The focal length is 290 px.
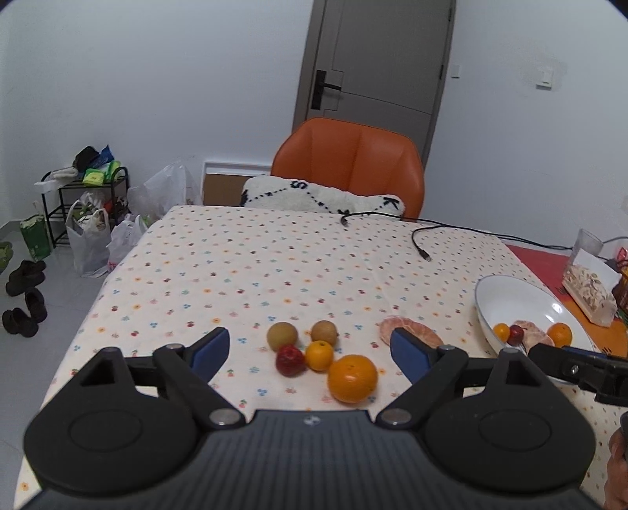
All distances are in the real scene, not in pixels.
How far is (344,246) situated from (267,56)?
1.420 m

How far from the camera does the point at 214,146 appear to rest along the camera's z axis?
1522 mm

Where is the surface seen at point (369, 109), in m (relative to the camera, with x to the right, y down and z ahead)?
(0.332, -0.892, 1.514)

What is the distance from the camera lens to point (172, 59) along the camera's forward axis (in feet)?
3.937

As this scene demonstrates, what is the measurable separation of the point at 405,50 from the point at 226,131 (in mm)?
1165

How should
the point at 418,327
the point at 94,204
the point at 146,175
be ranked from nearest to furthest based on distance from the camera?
the point at 418,327, the point at 94,204, the point at 146,175

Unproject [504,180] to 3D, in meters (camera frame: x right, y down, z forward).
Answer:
(0.864, -0.370, 1.069)

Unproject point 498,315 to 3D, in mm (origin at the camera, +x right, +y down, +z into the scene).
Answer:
(244, 69, 323)

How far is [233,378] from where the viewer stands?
0.215 metres

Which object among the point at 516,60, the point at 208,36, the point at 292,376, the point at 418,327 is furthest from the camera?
the point at 208,36

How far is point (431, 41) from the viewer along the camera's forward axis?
4.259 feet

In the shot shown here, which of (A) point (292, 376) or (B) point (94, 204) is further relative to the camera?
(B) point (94, 204)

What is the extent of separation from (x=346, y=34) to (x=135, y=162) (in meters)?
1.442

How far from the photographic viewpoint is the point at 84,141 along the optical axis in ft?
4.292

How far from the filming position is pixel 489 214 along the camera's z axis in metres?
1.179

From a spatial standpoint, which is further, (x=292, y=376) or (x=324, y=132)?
(x=324, y=132)

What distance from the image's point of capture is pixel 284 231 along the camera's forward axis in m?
0.453

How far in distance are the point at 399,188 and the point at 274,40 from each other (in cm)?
116.5

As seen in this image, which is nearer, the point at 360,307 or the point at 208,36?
the point at 360,307

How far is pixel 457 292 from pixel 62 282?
1872 mm

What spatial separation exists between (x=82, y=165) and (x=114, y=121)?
0.326 meters

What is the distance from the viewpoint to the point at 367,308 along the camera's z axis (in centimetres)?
31.9

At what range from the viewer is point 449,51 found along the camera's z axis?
132.4 centimetres
